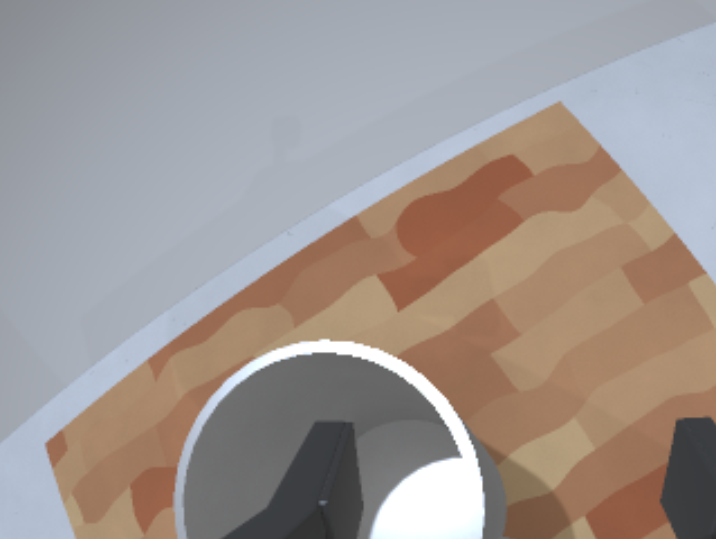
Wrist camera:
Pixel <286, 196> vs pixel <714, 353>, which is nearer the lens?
Pixel <714, 353> is in front.
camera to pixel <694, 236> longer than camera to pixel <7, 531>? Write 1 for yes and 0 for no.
0
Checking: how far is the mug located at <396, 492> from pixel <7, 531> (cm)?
Looks like 25.1 centimeters.
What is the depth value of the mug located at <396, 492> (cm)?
Approximately 22.5 centimeters.
